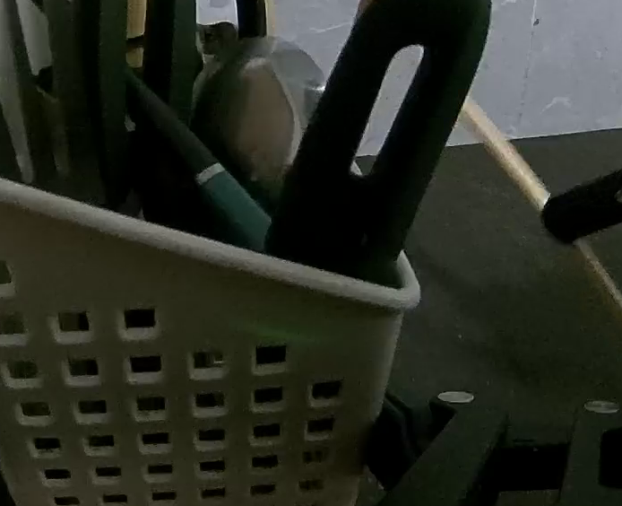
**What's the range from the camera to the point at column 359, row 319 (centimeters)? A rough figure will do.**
10 cm

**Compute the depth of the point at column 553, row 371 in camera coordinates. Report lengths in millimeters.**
285 mm

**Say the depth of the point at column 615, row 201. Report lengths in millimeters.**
243 mm

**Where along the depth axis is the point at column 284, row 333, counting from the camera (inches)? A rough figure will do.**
4 in

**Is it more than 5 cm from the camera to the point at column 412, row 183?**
Yes

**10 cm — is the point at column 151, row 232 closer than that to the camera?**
Yes

